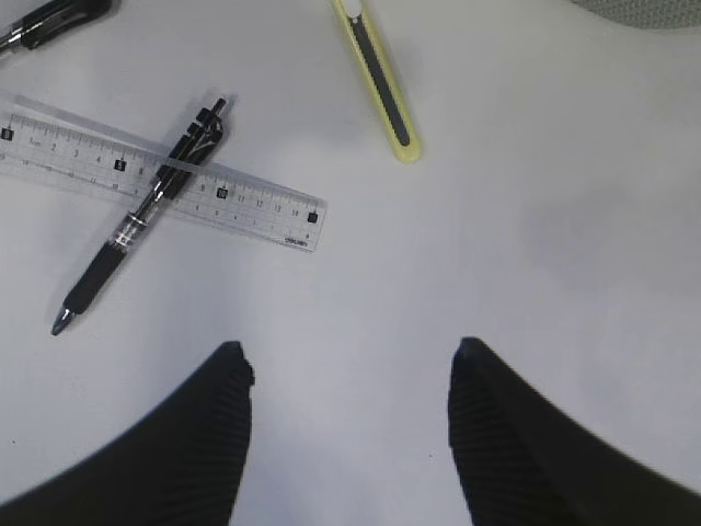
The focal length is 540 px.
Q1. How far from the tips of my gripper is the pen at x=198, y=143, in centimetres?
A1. Roughly 18.9 cm

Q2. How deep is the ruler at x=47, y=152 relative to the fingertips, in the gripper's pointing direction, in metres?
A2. Roughly 0.157 m

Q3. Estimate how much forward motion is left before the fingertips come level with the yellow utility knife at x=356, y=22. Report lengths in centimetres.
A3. Roughly 20.3 cm

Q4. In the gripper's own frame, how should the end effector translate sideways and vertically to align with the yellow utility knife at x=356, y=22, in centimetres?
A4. Right 0.9 cm, then up 6.1 cm

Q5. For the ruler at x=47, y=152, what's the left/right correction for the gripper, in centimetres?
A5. Left 14.0 cm

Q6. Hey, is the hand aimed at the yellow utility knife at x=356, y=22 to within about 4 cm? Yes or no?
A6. No

